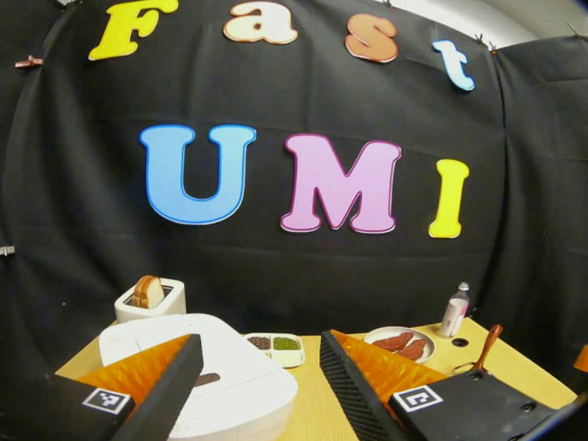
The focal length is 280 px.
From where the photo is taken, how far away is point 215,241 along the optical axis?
73.6cm

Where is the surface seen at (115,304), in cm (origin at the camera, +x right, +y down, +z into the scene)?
(-36.3, 20.6, 45.9)

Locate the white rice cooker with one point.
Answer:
(227, 402)

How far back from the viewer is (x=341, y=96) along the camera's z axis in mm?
732

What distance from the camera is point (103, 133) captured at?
60.9 centimetres

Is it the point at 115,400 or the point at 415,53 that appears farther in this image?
the point at 415,53

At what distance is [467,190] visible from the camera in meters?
0.852

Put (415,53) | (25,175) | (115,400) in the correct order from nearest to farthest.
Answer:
1. (115,400)
2. (25,175)
3. (415,53)

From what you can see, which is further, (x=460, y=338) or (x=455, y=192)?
(x=455, y=192)

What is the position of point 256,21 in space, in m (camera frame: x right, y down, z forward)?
(-0.090, -0.720, 0.653)

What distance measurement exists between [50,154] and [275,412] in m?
0.917

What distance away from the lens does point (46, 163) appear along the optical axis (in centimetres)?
56.0

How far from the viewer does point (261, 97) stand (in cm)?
70.0

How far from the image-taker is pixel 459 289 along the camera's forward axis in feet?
2.225

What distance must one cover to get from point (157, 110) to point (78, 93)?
0.297 meters

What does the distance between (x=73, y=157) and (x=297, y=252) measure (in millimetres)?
744

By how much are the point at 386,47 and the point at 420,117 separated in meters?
0.301

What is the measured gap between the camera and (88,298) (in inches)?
25.78
